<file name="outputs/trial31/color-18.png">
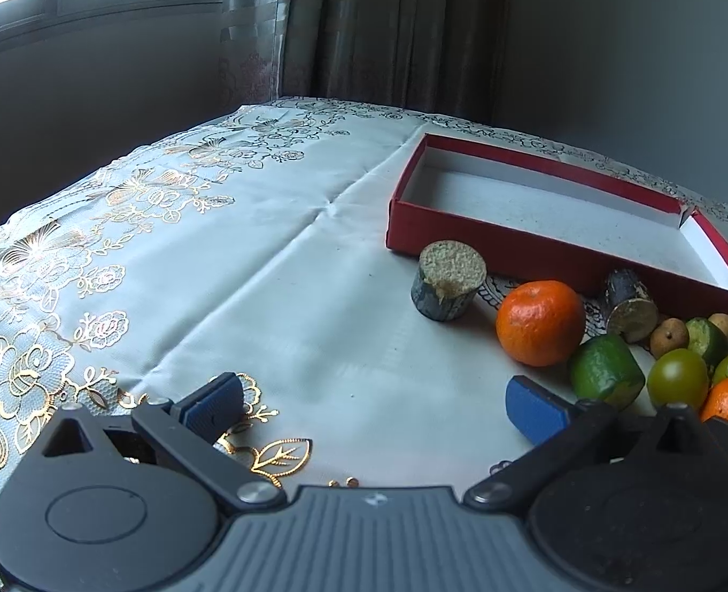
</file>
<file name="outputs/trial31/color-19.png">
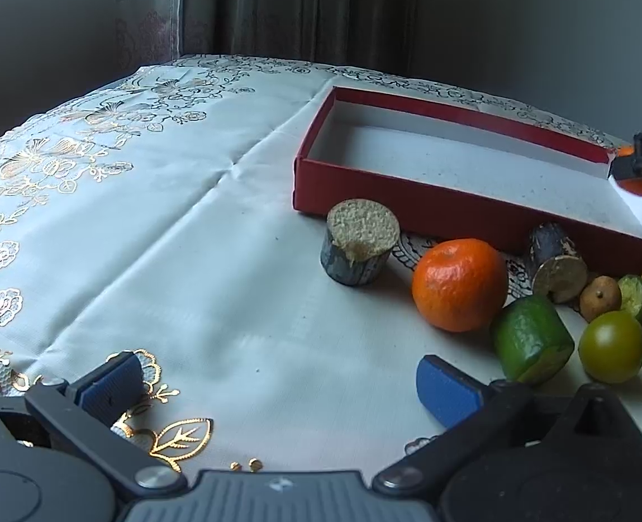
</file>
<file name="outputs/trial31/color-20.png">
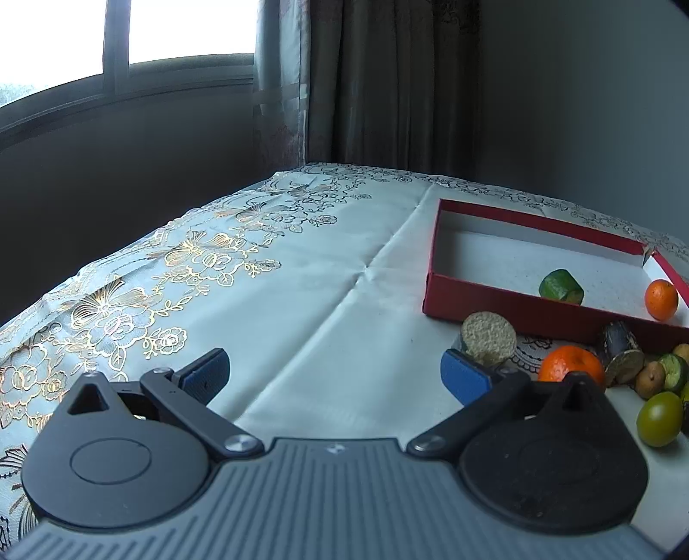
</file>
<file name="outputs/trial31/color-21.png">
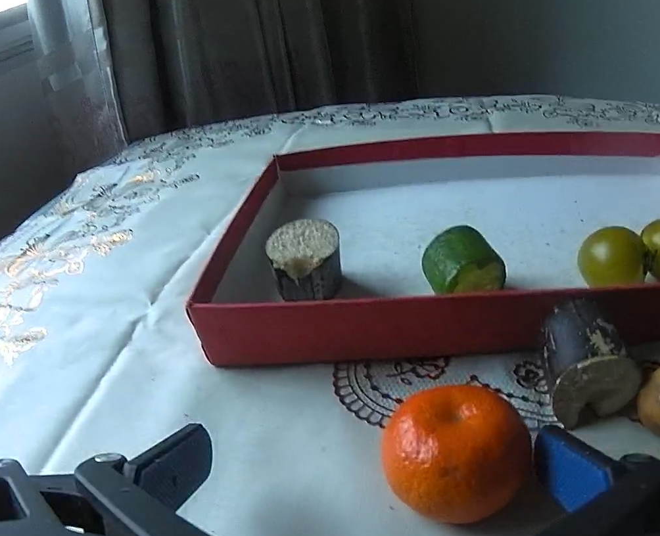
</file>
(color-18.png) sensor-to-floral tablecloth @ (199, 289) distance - 21.0 centimetres
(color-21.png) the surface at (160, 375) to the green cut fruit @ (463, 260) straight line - 14.6 centimetres
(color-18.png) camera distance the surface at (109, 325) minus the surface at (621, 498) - 12.7 centimetres
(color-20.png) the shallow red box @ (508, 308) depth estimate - 19.4 centimetres
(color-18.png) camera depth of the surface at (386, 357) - 18.2 centimetres
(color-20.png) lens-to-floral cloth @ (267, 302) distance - 24.0 centimetres
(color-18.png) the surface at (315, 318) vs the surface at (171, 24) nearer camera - the surface at (315, 318)
